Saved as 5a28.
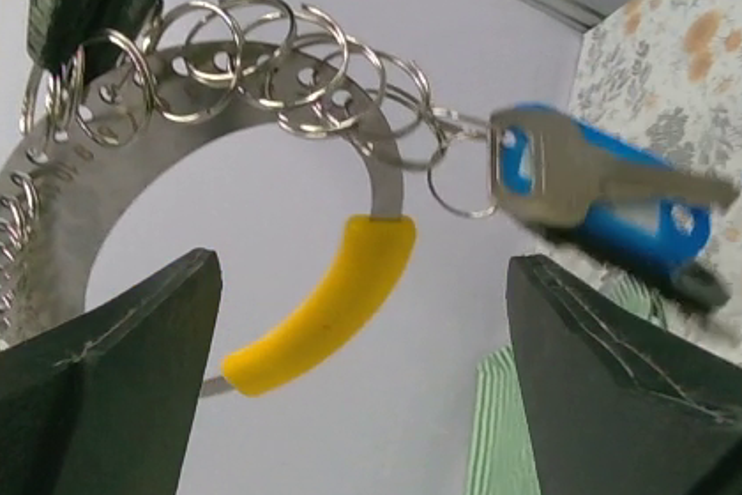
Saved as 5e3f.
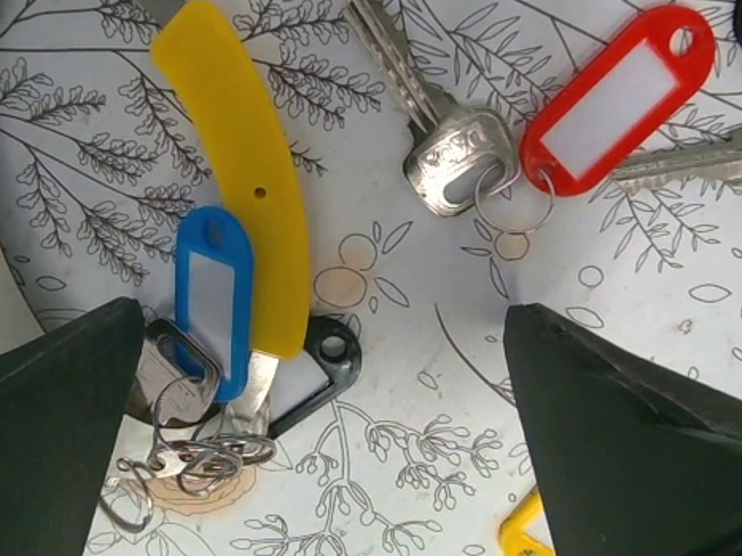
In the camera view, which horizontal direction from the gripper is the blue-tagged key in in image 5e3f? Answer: Left.
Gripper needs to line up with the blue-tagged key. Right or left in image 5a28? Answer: Right.
